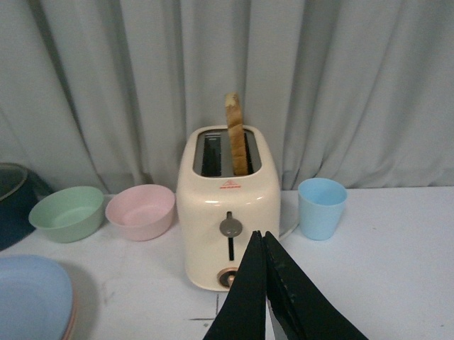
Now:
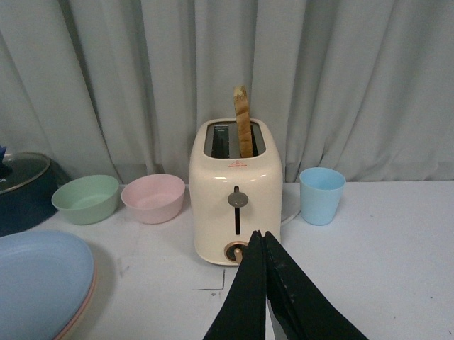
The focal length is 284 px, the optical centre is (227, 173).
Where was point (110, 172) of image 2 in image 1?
[94, 182]
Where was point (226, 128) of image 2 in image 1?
[218, 137]
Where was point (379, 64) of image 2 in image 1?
[385, 67]
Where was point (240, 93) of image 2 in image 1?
[233, 103]
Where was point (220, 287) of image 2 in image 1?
[213, 316]
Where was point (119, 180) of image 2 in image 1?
[104, 191]
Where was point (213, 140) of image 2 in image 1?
[203, 152]
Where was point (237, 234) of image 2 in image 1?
[231, 260]
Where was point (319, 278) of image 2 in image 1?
hidden
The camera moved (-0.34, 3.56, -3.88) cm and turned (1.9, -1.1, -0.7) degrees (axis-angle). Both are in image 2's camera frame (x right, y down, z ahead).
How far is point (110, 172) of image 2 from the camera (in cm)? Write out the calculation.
Same point in image 1: (94, 182)
Lens distortion: small
Corrected for the turn = (94, 182) rotated by (-1.9, 1.1, 0.7) degrees = (100, 190)
Disparity in y = 190 − 172 = 18 px
Pixels from centre = 190 − 173 = 17 px
Depth = (focal length × move down − pixels from centre × move ahead) / disparity = (284 × 3.56 − 17 × (-3.88)) / 18 = (1011.04 − (-65.96)) / 18 = 1077 / 18 = 59.8 cm
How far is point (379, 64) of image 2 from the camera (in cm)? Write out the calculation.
Same point in image 1: (385, 67)
Lens distortion: small
Corrected for the turn = (385, 67) rotated by (-1.9, 1.1, 0.7) degrees = (392, 78)
Disparity in y = 78 − 64 = 14 px
Pixels from centre = 78 − 173 = -95 px
Depth = (focal length × move down − pixels from centre × move ahead) / disparity = (284 × 3.56 − (-95) × (-3.88)) / 14 = (1011.04 − 368.6) / 14 = 642.44 / 14 = 45.9 cm
